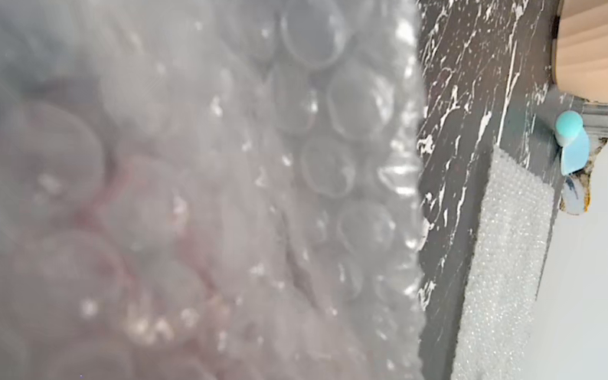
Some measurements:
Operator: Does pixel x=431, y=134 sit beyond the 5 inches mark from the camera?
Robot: Yes.
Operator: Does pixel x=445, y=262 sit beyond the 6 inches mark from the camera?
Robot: Yes.
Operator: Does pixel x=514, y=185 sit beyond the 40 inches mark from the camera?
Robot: No.
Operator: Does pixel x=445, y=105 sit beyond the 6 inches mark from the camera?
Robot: Yes.
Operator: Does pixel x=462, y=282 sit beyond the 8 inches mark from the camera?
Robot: Yes.
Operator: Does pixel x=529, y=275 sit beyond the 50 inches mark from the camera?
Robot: No.
